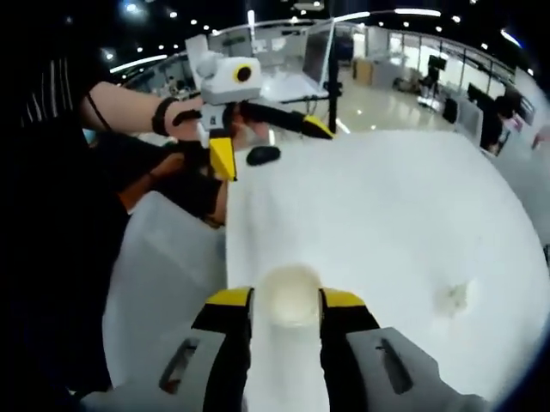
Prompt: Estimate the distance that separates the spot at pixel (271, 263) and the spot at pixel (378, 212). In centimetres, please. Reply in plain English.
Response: The real-world distance between the spot at pixel (271, 263) and the spot at pixel (378, 212) is approximately 24.1 centimetres.

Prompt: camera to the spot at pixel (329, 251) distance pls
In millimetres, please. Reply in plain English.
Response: The z-distance from the camera to the spot at pixel (329, 251) is 309 millimetres.

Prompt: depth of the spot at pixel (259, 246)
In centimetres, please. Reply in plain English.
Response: From the lens, the spot at pixel (259, 246) is about 33.0 centimetres away.

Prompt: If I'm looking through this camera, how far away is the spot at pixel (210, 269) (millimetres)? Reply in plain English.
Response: In this image, the depth of the spot at pixel (210, 269) is roughly 307 millimetres.

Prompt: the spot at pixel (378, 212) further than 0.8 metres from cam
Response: no

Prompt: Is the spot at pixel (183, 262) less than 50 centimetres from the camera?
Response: yes

